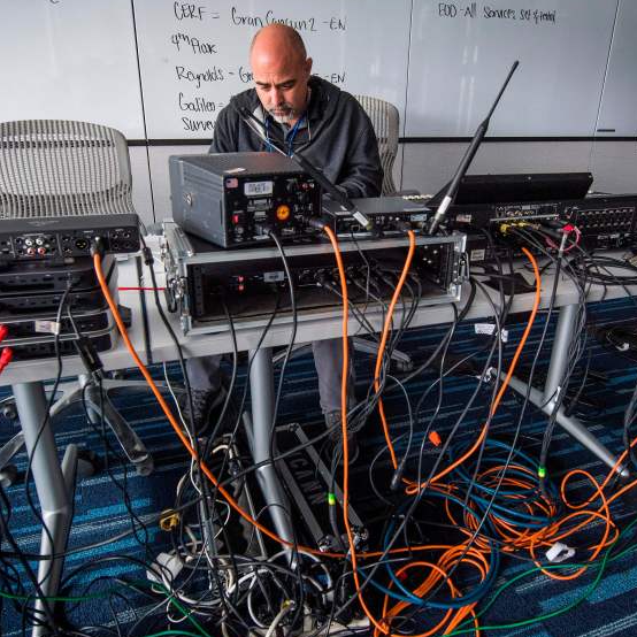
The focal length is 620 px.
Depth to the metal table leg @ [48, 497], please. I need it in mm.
1330 mm
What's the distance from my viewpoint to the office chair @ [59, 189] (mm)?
2016 mm
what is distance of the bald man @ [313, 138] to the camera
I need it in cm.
188.5 cm
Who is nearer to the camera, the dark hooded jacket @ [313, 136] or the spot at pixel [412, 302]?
The spot at pixel [412, 302]
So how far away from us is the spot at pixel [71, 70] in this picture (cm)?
241.1 cm
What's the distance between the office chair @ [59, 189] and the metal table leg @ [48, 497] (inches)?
43.4 in
